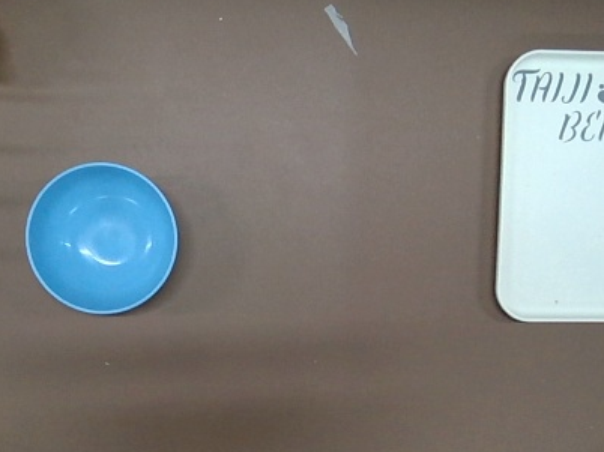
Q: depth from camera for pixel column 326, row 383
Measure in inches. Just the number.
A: 22.6
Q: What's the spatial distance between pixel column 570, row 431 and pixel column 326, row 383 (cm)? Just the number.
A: 25.6
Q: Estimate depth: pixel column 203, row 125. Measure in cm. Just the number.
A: 56.1
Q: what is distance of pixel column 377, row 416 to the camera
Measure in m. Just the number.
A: 0.582
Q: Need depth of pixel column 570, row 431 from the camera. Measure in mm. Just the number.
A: 609
